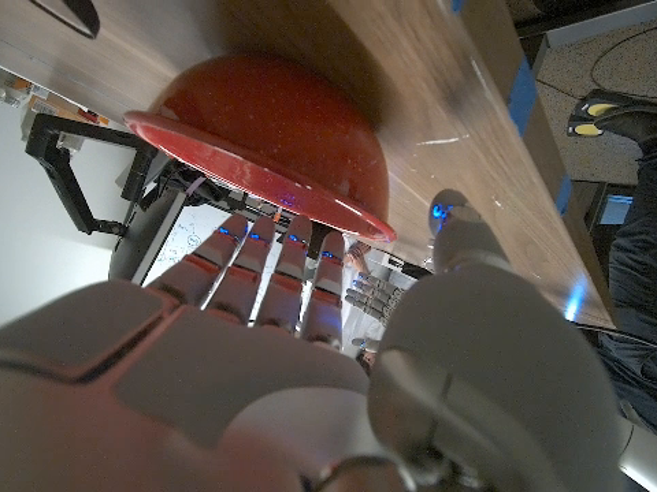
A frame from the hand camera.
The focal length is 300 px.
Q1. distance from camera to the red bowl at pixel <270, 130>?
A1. 122mm

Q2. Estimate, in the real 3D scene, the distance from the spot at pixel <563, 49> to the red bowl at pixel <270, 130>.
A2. 1484mm

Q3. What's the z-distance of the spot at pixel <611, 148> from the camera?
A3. 1498mm

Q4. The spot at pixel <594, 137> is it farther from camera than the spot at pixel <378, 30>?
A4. yes

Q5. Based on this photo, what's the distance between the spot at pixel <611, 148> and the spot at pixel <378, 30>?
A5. 1996mm

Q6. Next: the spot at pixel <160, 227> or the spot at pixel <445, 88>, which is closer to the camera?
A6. the spot at pixel <445, 88>

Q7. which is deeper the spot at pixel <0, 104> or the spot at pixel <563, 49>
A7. the spot at pixel <0, 104>

